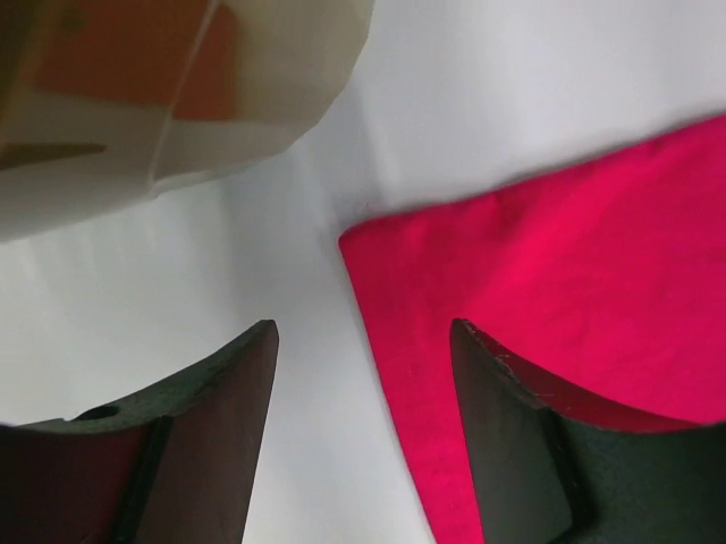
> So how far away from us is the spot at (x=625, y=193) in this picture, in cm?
15.4
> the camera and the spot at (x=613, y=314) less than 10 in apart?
Yes
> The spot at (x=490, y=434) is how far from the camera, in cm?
10.1
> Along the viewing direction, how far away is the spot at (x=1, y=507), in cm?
4.2
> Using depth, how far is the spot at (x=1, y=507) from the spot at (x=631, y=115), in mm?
182
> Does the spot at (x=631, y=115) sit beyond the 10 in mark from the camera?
No
